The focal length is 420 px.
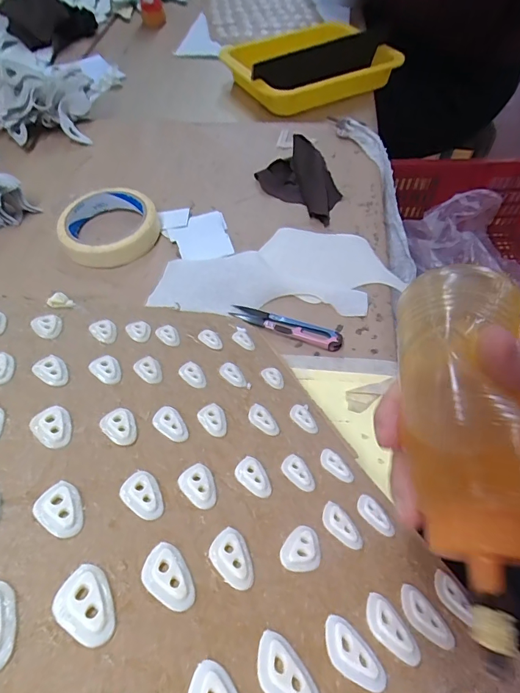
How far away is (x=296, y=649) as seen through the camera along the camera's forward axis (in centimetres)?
14.6

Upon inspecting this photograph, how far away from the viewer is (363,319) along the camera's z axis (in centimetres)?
37.3

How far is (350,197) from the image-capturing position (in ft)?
1.544

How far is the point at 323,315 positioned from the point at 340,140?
27.9 centimetres

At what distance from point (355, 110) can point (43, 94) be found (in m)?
0.484

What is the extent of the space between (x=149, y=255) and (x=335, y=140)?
28.9 centimetres

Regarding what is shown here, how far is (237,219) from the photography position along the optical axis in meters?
0.449

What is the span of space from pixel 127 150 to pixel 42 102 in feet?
0.374

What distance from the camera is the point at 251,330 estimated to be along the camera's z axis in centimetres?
35.8

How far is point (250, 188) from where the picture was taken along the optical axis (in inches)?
18.68

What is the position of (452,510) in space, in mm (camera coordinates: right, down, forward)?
(63, 54, 137)

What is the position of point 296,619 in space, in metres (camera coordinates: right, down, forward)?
(0.014, 0.102, 0.156)

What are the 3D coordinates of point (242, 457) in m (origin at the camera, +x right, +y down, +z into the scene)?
(-0.009, 0.060, 0.225)

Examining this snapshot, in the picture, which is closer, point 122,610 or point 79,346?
point 122,610

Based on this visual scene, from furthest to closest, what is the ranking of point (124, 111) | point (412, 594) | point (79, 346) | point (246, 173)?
point (124, 111) → point (246, 173) → point (79, 346) → point (412, 594)

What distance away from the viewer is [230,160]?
1.611ft

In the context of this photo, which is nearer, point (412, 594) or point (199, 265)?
point (412, 594)

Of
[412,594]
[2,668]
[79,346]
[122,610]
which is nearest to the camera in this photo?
[2,668]

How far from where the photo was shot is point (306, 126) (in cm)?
53.2

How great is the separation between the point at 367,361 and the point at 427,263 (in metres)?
0.525

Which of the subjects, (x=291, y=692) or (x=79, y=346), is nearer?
(x=291, y=692)

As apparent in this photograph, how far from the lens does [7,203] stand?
448mm

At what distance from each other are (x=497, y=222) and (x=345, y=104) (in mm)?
564
